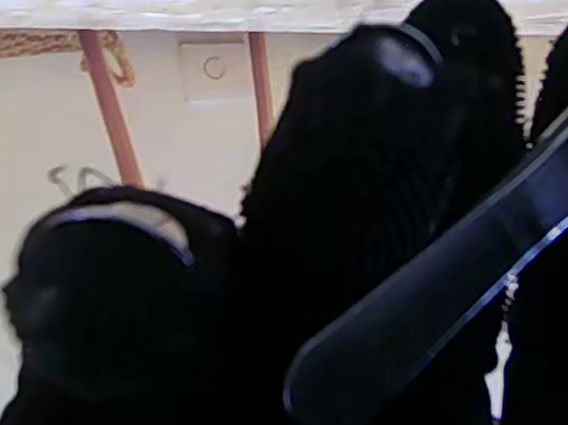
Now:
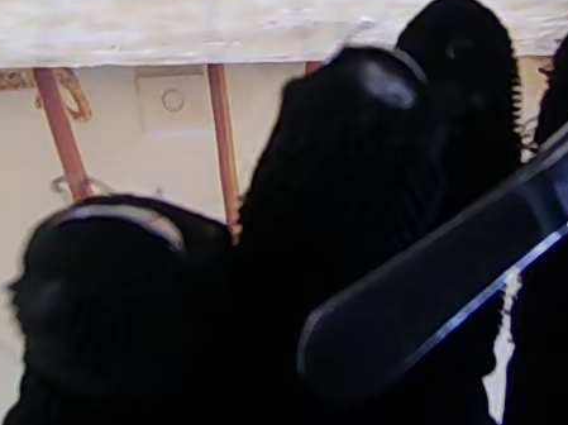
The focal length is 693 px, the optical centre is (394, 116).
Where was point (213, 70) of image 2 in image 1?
[253, 38]
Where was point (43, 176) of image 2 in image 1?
[87, 139]
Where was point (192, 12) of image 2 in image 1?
out of view
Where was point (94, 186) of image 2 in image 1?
[136, 151]
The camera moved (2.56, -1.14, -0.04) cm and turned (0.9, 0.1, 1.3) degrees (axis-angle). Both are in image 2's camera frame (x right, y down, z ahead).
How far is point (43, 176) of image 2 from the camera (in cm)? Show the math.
Same point in image 1: (87, 139)
Lens distortion: small
With the camera's turn undone = (87, 139) rotated by (-0.9, -0.1, -1.3) degrees = (86, 157)
Parallax in x = 86 - 43 = 43 px
Pixels from centre = 86 - 394 = -308 px
Depth = (focal length · move right - pixels from centre · move ahead) / parallax = (693 · 2.56 - (-308) · (-0.04)) / 43 = (1774.08 - 12.32) / 43 = 1761.76 / 43 = 41.0 cm
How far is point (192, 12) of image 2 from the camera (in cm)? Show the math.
Same point in image 1: out of view, so can't triangulate
Estimated depth ≈ 30.6 cm
